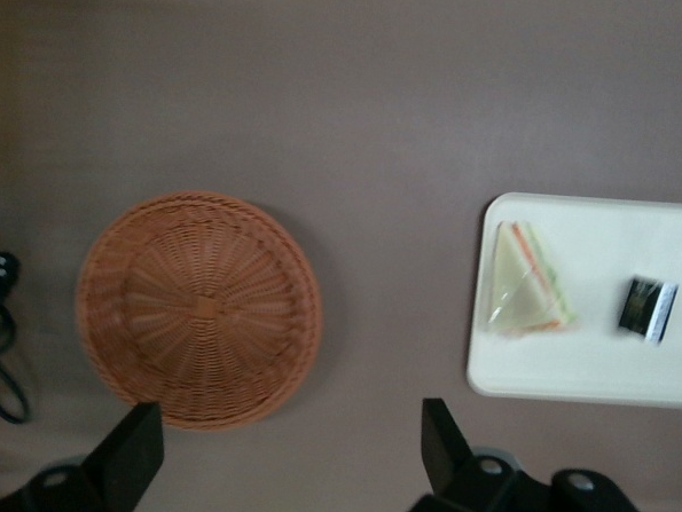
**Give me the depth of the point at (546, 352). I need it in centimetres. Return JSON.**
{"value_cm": 58.6}

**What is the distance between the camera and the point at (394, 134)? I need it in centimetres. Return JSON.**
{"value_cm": 55.3}

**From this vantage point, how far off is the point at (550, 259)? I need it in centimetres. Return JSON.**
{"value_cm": 57.0}

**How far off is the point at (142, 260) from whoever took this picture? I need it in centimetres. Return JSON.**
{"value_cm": 55.9}

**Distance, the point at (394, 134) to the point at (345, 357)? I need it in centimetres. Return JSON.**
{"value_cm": 29.5}

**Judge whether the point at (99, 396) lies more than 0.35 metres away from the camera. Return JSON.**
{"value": true}

